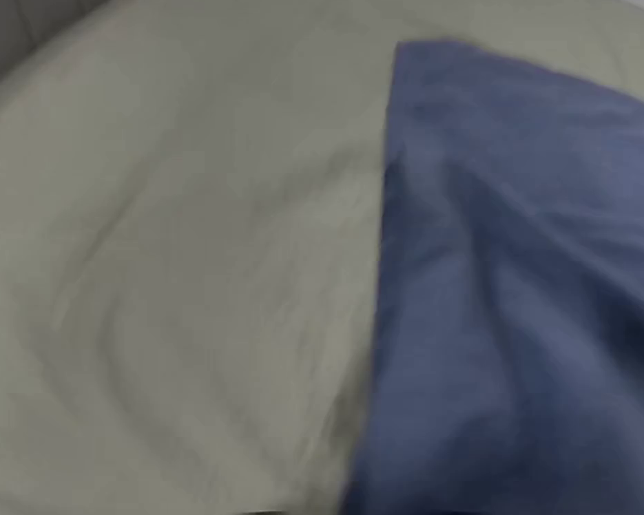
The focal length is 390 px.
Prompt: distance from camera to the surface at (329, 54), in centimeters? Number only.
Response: 29.3

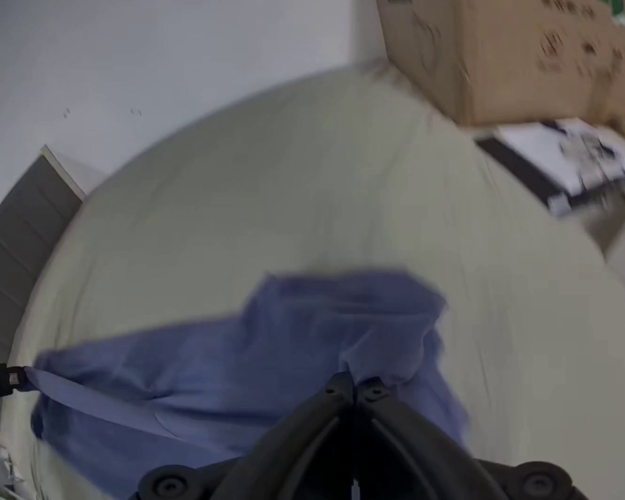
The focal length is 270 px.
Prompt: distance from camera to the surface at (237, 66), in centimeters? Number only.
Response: 75.9

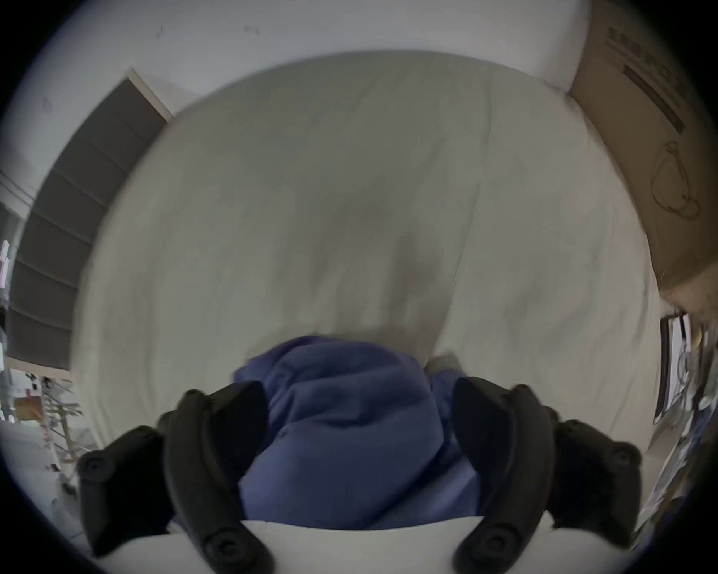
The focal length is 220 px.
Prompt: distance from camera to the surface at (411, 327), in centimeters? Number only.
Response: 14.8

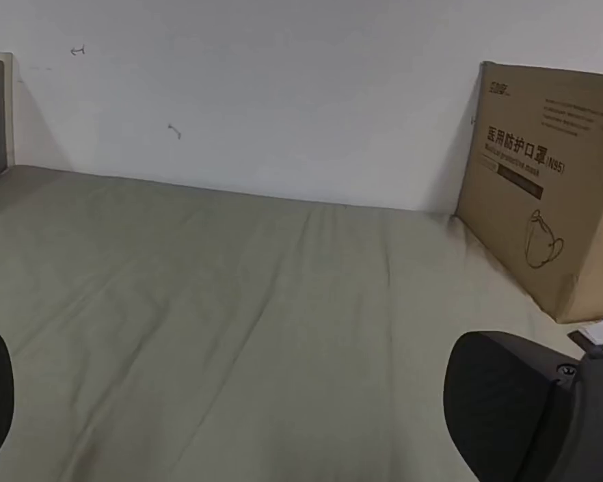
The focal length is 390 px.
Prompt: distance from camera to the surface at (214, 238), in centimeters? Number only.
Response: 87.0

